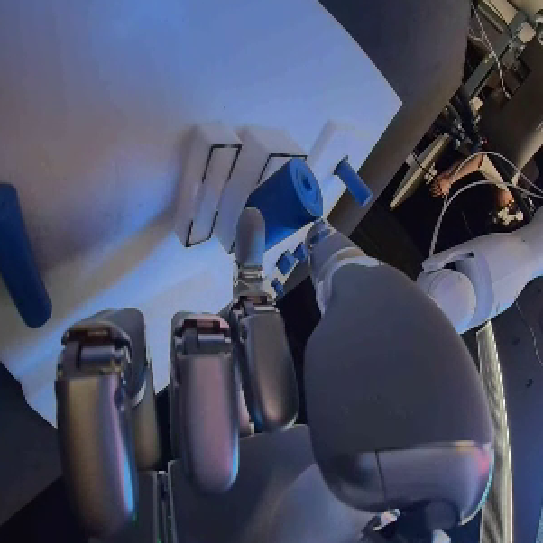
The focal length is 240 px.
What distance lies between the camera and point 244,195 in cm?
13.2

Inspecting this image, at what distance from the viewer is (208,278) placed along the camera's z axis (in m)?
0.208

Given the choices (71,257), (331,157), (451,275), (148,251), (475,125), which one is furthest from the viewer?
(475,125)

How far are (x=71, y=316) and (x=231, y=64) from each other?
0.128 meters

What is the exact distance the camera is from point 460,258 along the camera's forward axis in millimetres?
294

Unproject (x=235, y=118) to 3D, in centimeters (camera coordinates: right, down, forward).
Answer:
(-1.8, -6.0, 11.0)

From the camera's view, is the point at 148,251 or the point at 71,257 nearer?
the point at 71,257

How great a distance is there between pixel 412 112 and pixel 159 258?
0.401 m

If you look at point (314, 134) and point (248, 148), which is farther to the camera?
point (314, 134)

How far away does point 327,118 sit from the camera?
0.541ft

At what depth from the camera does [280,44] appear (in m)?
0.095

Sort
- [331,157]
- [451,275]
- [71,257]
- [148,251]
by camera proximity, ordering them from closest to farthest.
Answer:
[71,257]
[148,251]
[331,157]
[451,275]

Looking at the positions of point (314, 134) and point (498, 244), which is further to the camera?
point (498, 244)

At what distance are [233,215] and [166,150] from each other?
0.052 metres

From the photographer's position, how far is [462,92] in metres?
0.488

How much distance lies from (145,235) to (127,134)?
5.0cm

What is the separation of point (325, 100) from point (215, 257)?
0.407 ft

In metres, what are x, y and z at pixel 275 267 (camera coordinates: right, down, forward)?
(0.005, -0.004, 0.307)

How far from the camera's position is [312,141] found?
6.88 inches

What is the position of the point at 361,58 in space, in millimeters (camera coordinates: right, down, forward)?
(61, -121, 141)

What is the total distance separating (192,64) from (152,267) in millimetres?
97

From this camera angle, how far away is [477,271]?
27.4 centimetres

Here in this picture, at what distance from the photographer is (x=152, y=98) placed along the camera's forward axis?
75 mm
